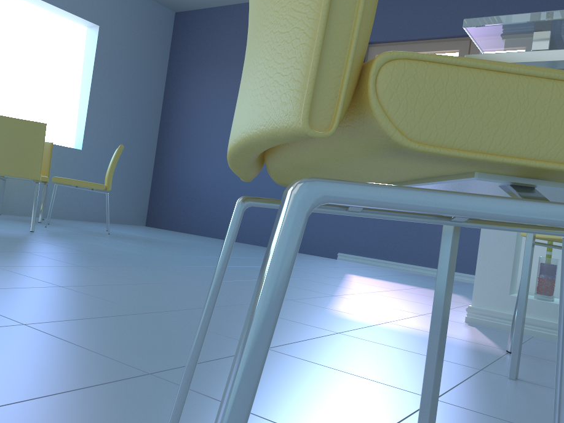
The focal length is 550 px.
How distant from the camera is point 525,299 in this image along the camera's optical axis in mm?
1261

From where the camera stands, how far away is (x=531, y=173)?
0.24 metres

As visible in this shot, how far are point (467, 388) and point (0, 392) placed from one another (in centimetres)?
86

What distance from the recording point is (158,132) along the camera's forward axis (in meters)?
6.27

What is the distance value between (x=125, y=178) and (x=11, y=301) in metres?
4.74

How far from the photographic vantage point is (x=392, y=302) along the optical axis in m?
2.36

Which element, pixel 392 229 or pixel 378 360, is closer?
pixel 378 360

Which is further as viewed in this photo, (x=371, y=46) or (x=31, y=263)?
(x=371, y=46)

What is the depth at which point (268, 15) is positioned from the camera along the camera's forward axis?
0.29m

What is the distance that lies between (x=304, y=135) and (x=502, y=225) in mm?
442

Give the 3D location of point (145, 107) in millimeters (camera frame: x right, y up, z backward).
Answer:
(-1526, 1158, -6080)

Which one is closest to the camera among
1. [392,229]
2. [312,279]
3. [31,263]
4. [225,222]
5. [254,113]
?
[254,113]

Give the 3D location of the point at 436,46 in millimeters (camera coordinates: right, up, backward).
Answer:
(1300, 1390, -4586)

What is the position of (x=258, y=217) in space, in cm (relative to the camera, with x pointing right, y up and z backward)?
(-23, -6, -539)

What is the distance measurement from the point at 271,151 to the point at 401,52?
7.7 inches

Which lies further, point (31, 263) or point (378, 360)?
point (31, 263)

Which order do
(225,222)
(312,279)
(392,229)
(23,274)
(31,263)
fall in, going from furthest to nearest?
(225,222) > (392,229) > (312,279) > (31,263) > (23,274)

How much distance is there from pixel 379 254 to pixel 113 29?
11.7 ft

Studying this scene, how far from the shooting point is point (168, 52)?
6.27 m

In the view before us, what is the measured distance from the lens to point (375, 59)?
0.71 ft

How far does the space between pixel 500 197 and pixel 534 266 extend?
7.60 feet

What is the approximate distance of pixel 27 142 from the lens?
3437 millimetres

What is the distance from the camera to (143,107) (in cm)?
606
